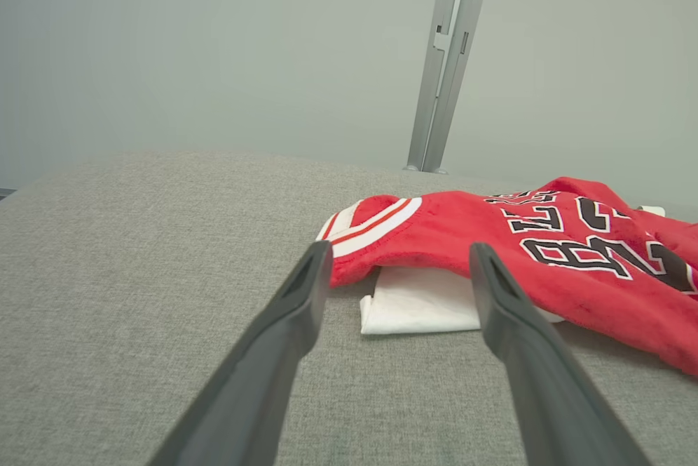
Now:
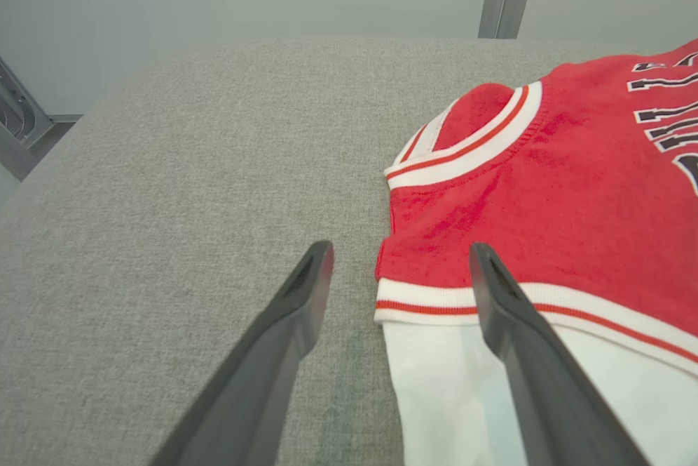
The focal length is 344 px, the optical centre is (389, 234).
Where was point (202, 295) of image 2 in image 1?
[45, 394]
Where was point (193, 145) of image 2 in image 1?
[91, 242]
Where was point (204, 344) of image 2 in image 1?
[29, 447]
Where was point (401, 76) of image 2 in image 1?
[308, 197]
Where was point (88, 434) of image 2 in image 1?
out of view
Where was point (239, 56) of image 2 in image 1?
[168, 164]
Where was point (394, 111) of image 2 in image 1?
[291, 227]
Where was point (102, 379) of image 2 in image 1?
out of view
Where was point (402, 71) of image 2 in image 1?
[310, 193]
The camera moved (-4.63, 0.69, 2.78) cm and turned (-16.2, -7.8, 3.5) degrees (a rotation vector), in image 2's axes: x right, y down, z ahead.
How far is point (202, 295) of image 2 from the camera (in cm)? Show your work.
In image 1: (45, 394)
Lens distortion: too large to triangulate
Depth ≈ 15.8 cm
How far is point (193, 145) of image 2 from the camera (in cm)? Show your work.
In image 1: (91, 242)
Lens distortion: too large to triangulate
Depth ≈ 22.4 cm
